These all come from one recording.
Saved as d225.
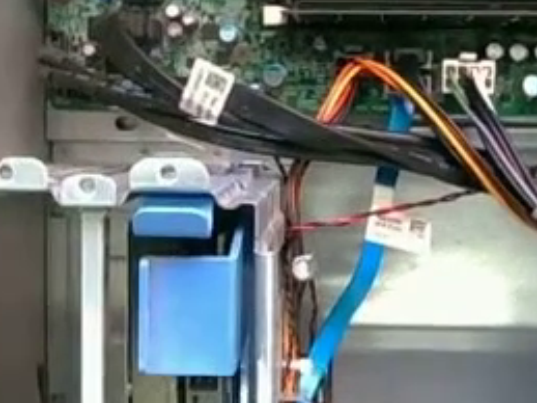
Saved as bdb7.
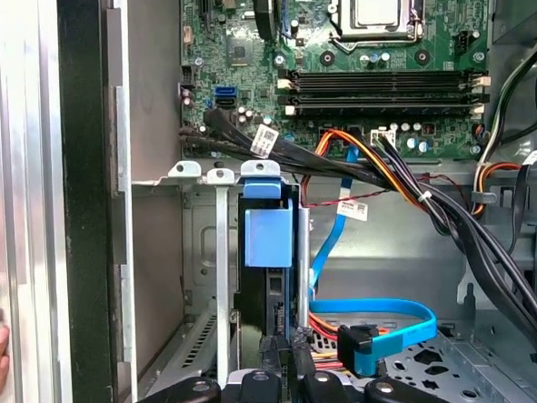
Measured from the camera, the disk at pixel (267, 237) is 16.1 cm away.
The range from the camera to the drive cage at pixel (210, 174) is 16.1 cm.
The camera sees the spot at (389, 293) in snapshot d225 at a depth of 33.7 cm.
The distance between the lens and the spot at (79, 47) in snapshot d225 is 31.6 cm.
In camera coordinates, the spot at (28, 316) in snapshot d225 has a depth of 31.8 cm.
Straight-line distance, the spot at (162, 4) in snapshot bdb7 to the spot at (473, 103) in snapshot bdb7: 24.1 cm.
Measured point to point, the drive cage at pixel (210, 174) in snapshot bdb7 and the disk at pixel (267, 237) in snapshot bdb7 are 3.8 cm apart.
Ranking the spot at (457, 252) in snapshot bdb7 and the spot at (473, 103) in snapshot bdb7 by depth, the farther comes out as the spot at (457, 252) in snapshot bdb7.
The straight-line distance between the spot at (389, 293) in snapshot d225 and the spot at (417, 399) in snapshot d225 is 4.6 cm.
